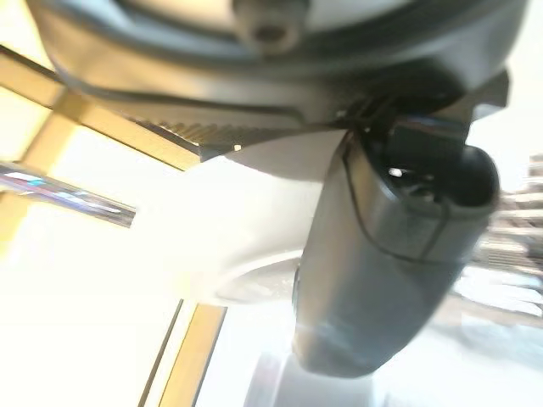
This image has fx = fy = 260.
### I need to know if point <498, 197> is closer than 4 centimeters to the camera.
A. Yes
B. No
B. No

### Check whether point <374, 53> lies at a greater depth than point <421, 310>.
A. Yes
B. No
B. No

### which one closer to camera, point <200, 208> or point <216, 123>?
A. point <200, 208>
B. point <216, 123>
B. point <216, 123>

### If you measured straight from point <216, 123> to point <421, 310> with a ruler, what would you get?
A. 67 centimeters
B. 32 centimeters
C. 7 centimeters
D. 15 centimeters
C. 7 centimeters

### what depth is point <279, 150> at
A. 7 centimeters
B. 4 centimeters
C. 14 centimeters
A. 7 centimeters

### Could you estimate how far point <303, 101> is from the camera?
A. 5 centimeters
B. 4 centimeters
A. 5 centimeters

